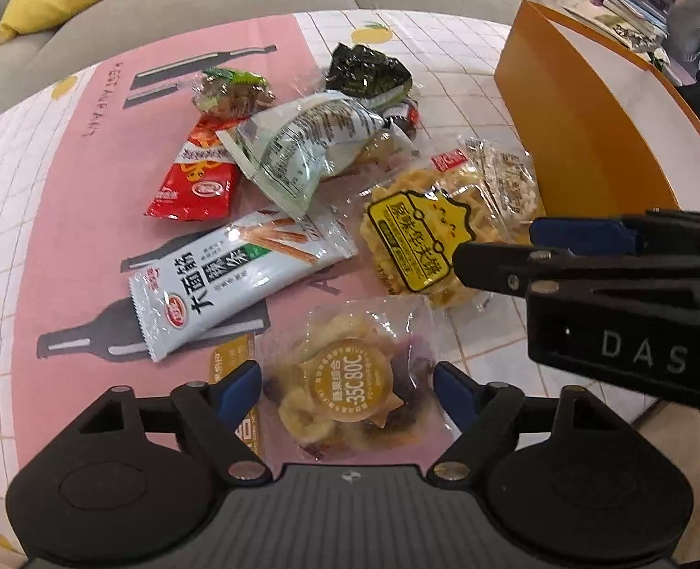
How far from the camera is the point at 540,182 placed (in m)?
0.257

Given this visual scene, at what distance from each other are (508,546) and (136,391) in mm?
202

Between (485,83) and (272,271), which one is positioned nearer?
(272,271)

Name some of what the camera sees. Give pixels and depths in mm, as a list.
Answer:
- orange box [583, 128]: 194 mm
- white stick-snack packet [237, 277]: 196 mm
- waffle pack [419, 245]: 188 mm
- red packet [195, 179]: 222 mm
- dark seaweed pack [368, 71]: 256 mm
- pale green bag [302, 146]: 190 mm

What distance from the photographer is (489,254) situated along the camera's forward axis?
0.115 metres

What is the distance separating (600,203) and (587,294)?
167 millimetres

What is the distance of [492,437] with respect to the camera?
69 mm

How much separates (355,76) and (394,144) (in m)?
0.099

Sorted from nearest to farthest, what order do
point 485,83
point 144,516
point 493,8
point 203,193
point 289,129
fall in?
point 144,516, point 289,129, point 203,193, point 485,83, point 493,8

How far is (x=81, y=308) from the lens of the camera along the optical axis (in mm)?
189

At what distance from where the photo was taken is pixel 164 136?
0.852 ft

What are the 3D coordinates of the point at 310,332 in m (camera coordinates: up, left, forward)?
(-0.019, 0.016, 0.136)

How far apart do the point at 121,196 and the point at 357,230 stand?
192mm

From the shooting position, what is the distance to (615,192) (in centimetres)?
16.8

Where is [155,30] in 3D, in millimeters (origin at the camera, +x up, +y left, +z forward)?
(393, 301, 368)

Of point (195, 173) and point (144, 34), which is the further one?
point (144, 34)

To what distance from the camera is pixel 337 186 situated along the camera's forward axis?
0.216m

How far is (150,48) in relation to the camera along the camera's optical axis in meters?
0.341
